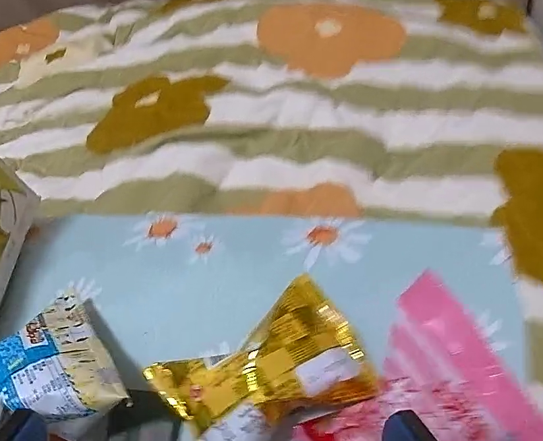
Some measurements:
Q: Depth of the gold packet at [269, 371] from the viewer? If something is missing from the image, reply "missing".
A: 0.18 meters
